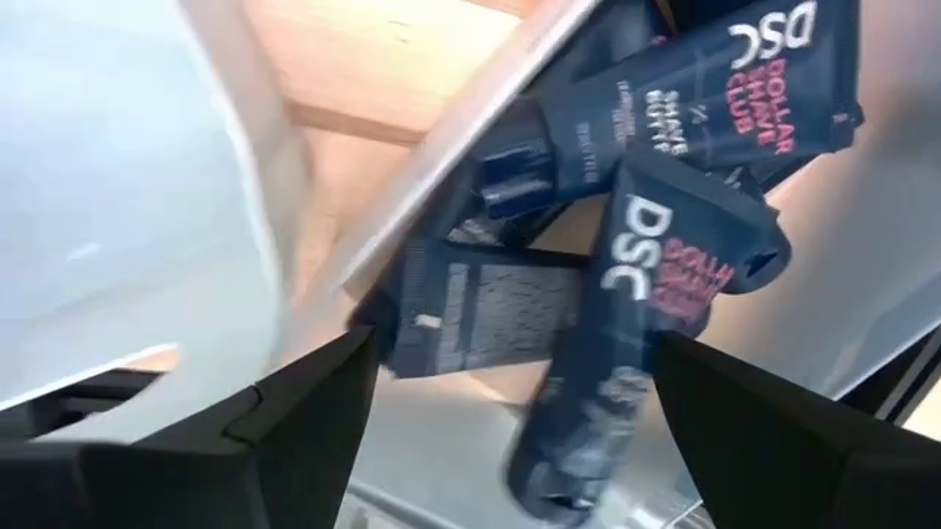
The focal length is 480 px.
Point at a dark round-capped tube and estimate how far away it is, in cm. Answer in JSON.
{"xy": [732, 96], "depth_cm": 11.3}
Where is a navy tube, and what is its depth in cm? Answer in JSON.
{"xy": [684, 228], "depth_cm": 11.3}
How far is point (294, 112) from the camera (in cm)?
14.2
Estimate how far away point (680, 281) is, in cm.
11.4
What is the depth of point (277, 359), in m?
0.085
